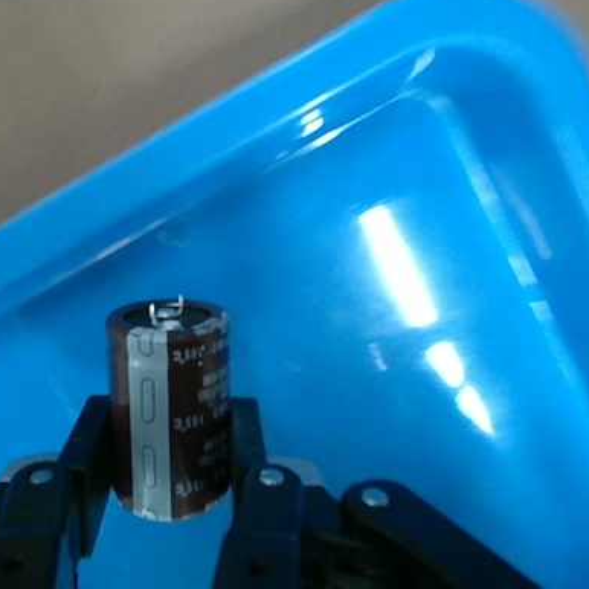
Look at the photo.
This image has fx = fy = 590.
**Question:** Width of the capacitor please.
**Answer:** 28 mm.

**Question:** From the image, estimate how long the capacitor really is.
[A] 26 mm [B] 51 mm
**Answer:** B

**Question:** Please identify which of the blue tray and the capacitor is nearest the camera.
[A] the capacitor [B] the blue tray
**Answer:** A

